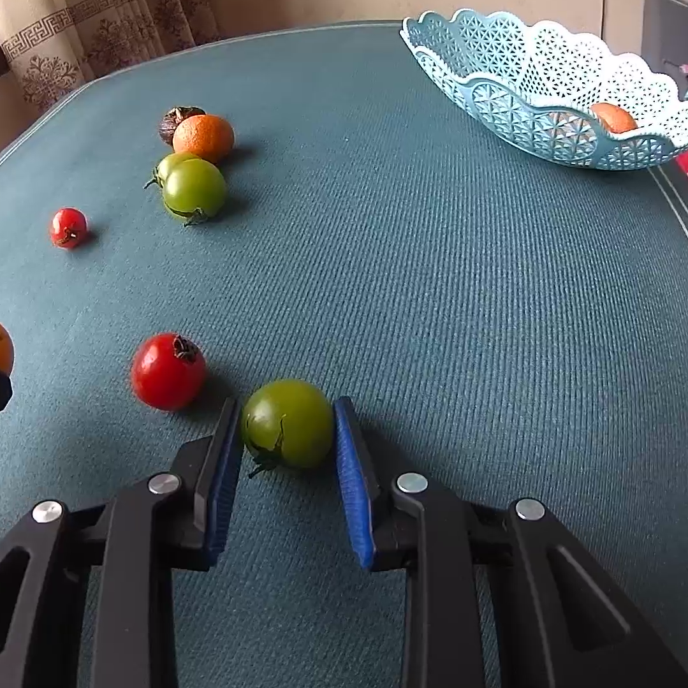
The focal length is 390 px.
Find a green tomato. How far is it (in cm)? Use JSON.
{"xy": [287, 423], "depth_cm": 10.8}
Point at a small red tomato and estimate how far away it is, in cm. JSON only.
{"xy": [67, 227], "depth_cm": 21.7}
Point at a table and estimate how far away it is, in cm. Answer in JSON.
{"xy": [483, 303], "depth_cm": 14.1}
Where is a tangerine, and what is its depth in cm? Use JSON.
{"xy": [204, 136], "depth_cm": 22.3}
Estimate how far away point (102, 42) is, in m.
0.673
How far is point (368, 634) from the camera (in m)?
0.083
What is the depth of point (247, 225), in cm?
19.9
